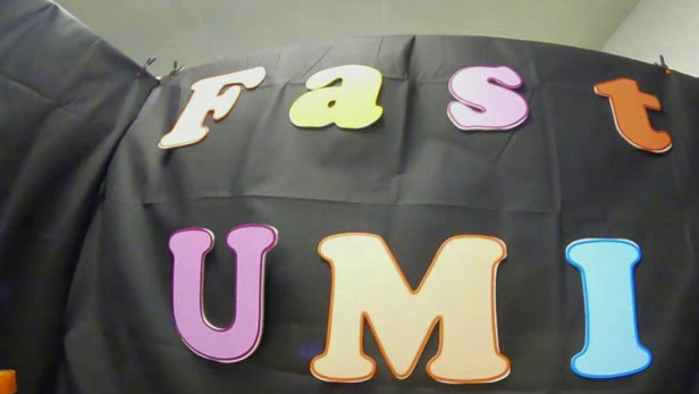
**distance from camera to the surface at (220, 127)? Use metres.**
about 1.008 meters

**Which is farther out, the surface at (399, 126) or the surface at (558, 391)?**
the surface at (399, 126)

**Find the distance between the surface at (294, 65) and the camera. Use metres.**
about 1.102 meters

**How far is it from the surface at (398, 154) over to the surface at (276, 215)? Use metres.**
about 0.316 meters

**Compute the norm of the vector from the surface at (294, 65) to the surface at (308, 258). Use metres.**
about 0.732 meters

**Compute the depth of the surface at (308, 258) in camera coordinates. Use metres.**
about 0.740 meters

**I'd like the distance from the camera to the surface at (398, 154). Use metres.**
about 0.841 meters

